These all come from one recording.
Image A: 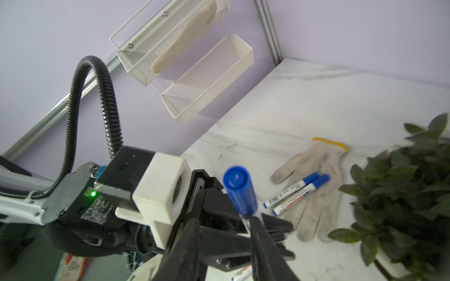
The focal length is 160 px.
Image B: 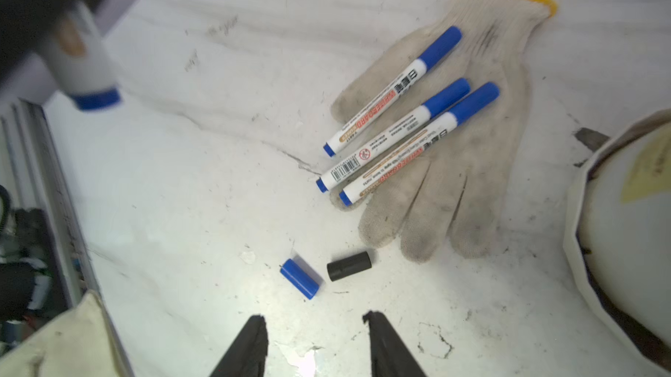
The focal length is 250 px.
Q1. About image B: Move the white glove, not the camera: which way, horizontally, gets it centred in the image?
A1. Left.

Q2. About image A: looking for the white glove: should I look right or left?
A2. Right.

